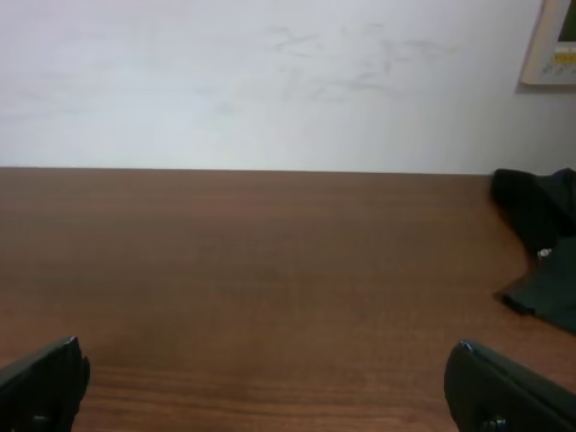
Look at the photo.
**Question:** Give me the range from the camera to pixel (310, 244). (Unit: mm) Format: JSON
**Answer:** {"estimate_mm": 450}

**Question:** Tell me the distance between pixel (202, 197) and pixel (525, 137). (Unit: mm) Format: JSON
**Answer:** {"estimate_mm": 496}

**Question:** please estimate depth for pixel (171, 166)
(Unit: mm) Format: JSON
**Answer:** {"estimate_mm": 623}

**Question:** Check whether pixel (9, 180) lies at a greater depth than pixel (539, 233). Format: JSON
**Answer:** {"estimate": true}

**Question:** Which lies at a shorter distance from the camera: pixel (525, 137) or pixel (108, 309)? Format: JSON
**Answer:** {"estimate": "pixel (108, 309)"}

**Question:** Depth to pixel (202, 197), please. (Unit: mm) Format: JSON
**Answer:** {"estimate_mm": 541}

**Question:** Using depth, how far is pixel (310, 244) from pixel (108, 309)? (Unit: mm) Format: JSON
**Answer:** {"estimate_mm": 222}

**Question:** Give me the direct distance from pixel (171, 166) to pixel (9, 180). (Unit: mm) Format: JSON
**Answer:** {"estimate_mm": 245}

